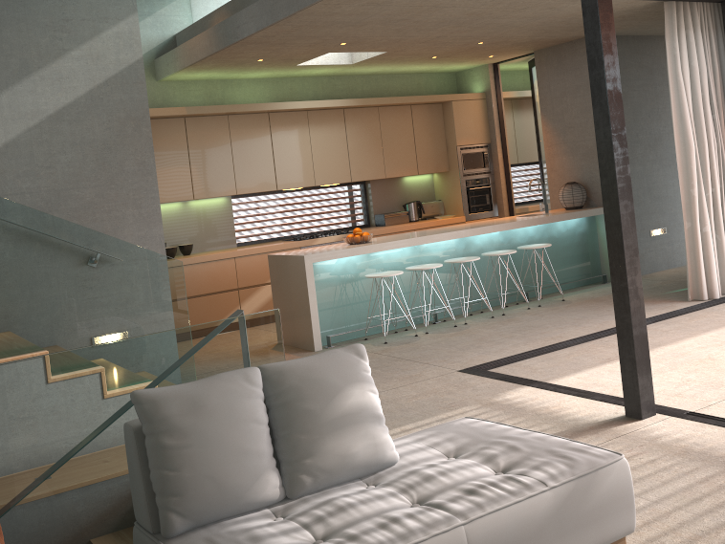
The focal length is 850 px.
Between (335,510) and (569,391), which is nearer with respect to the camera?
(335,510)

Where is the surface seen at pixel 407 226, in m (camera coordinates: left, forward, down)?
(-0.59, 10.92, -0.60)

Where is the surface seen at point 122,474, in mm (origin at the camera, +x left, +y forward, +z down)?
(984, 3616, 829)

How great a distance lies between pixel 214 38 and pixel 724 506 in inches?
251

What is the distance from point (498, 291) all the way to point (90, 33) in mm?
4970

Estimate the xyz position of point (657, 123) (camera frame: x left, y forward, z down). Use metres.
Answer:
(-3.71, 10.39, -1.86)

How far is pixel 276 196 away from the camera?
10800 mm

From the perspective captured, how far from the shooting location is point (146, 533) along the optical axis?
121 inches

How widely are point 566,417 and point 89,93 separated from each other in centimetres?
448

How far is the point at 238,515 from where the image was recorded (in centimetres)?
311

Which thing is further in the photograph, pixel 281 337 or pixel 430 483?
pixel 281 337

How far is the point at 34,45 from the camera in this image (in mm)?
6595

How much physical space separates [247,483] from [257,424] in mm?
208

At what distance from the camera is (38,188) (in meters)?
6.66

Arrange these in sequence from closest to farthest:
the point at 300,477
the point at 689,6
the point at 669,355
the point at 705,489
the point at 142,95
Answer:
the point at 300,477, the point at 705,489, the point at 669,355, the point at 142,95, the point at 689,6

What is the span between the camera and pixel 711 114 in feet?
26.8

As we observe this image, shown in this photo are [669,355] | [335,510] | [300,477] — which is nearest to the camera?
[335,510]

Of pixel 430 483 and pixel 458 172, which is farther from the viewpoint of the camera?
pixel 458 172

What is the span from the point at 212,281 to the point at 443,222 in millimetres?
3286

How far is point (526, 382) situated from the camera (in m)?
5.92

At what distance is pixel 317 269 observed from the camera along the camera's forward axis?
814 cm

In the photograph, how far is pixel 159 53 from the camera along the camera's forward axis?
32.1ft

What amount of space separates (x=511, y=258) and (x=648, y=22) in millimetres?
3167
